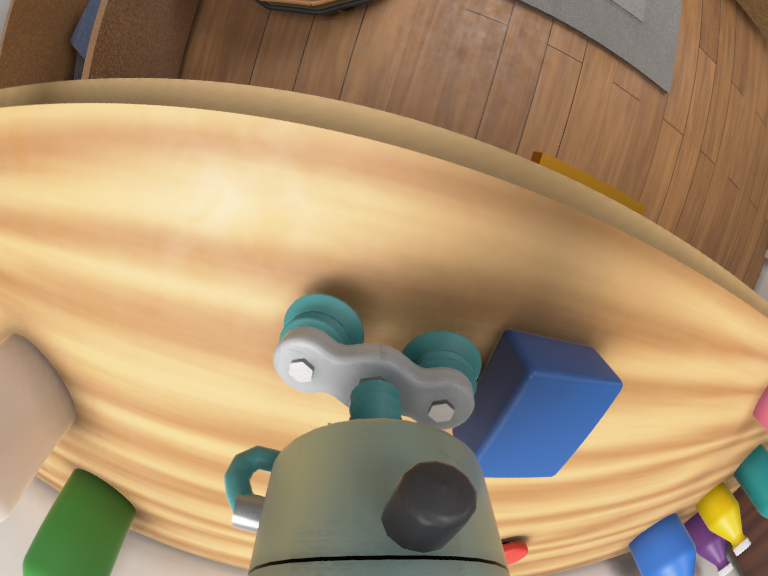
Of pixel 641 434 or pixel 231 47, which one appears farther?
pixel 231 47

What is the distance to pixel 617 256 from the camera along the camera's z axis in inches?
5.50

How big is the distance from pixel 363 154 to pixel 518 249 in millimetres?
75

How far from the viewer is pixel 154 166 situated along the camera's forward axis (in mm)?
116

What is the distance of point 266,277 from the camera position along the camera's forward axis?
139mm

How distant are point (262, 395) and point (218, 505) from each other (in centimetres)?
15.1

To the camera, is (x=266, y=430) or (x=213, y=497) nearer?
(x=266, y=430)

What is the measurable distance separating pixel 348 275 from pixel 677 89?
1542 mm

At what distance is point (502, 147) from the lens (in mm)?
949

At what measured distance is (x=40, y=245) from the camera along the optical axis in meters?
0.125

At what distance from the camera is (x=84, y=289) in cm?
13.8

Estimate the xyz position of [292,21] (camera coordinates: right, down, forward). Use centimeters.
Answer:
(-26.8, -78.0, 76.8)

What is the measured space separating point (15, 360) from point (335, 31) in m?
1.034

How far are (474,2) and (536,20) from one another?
0.680ft

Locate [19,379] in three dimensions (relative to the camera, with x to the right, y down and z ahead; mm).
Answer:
(-243, 61, 129)

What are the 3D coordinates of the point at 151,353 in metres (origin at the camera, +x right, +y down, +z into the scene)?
(-0.126, 0.036, 0.155)

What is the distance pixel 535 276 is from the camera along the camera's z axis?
143 mm

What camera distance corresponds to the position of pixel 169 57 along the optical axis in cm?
70.2

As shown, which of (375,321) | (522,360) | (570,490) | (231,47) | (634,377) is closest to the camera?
(522,360)

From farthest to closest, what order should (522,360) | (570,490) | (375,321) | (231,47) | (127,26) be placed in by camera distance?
(231,47)
(127,26)
(570,490)
(375,321)
(522,360)

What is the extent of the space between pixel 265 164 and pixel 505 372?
129 mm

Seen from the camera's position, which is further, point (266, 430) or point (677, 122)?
point (677, 122)

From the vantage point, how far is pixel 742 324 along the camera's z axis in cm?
16.6
